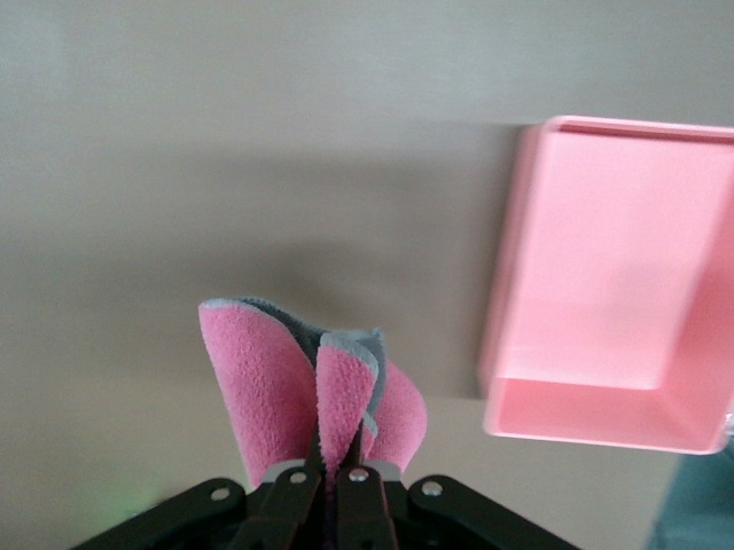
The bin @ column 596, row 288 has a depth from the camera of 50.8 cm.
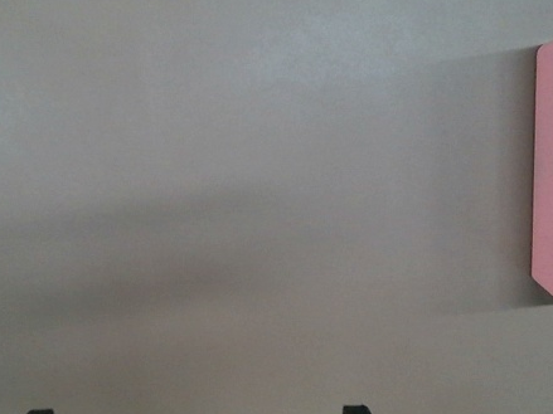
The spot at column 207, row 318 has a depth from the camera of 67.4 cm.
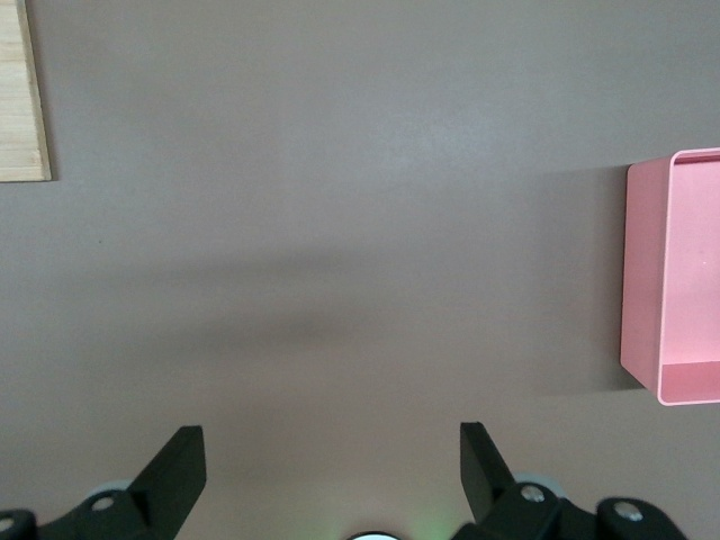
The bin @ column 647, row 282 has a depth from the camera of 56.9 cm.
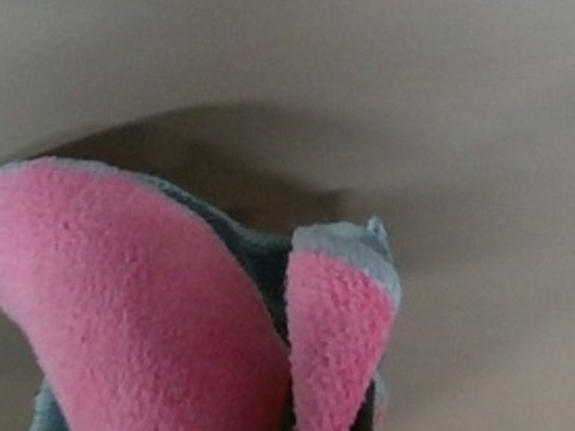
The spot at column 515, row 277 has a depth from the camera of 26.4 cm.
